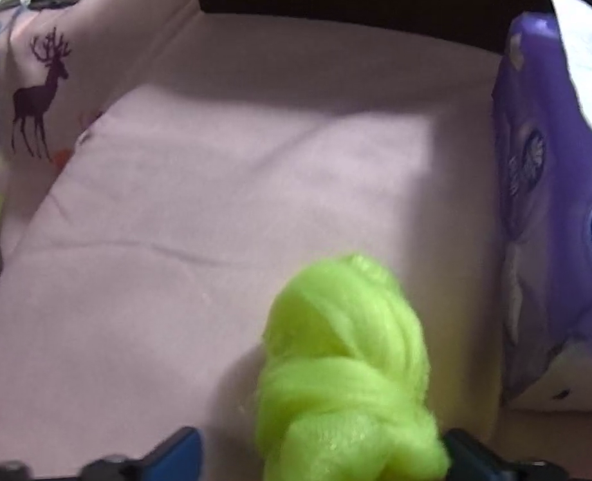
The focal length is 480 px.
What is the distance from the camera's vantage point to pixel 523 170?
6.43 inches

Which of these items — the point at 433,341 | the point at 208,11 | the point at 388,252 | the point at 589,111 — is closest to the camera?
the point at 589,111

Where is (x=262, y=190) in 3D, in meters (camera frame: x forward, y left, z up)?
(0.207, 0.015, 0.022)

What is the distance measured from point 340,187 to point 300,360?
99 millimetres

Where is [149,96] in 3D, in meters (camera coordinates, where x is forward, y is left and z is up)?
(0.253, 0.082, 0.083)

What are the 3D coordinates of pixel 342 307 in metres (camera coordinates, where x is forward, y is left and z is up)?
(0.126, -0.012, -0.018)

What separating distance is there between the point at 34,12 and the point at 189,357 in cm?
40.2

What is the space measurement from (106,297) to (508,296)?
15.7 centimetres

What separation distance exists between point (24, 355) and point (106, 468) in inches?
4.61

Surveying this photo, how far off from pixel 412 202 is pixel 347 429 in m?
0.119

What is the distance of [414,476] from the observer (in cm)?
10.2

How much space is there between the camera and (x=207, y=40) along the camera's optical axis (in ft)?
0.913

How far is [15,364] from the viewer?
175 millimetres

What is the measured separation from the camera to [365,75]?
0.244m

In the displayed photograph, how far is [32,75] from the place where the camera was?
0.357 m

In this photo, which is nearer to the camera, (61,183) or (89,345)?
(89,345)

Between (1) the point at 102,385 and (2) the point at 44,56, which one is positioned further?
(2) the point at 44,56

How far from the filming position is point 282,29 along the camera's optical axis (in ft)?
0.901

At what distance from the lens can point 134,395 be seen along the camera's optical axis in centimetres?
16.4

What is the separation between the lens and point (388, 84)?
0.785 feet

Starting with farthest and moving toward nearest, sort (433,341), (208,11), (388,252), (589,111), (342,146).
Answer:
1. (208,11)
2. (342,146)
3. (388,252)
4. (433,341)
5. (589,111)

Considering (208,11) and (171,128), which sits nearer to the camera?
(171,128)

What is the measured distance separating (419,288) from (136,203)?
0.129 m
